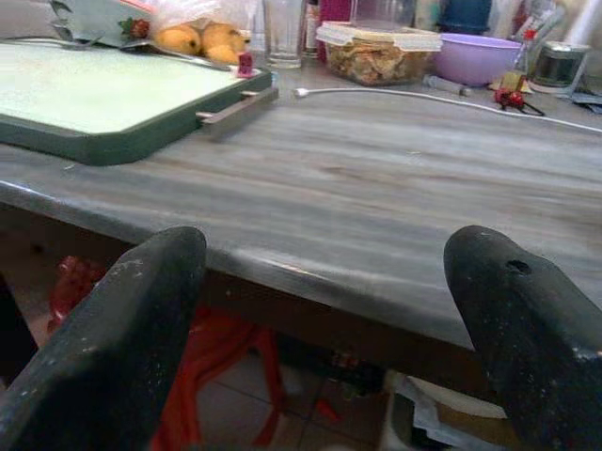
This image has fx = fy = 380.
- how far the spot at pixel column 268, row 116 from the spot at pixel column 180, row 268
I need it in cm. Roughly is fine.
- 31 cm
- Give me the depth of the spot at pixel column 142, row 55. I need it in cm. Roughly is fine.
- 48 cm
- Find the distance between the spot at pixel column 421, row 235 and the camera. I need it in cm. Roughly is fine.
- 21 cm
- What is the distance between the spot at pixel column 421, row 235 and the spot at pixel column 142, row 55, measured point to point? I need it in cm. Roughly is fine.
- 44 cm
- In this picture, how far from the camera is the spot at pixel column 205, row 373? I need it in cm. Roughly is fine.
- 51 cm
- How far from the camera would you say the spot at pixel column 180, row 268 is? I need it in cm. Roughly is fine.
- 8 cm
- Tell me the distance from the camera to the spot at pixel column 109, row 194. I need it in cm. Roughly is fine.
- 23 cm
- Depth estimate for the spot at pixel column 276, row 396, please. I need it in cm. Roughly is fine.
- 78 cm
